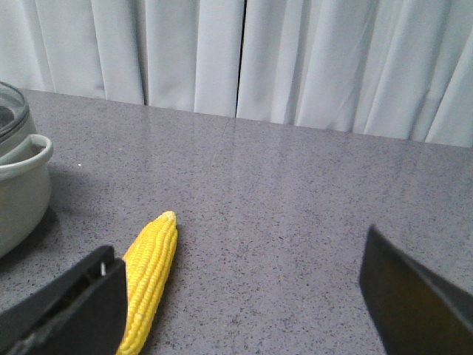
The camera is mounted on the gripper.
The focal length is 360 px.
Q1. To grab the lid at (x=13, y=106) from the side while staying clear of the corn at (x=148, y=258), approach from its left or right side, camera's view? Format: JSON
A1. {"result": "left"}

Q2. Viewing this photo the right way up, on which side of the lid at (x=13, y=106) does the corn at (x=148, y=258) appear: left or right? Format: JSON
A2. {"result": "right"}

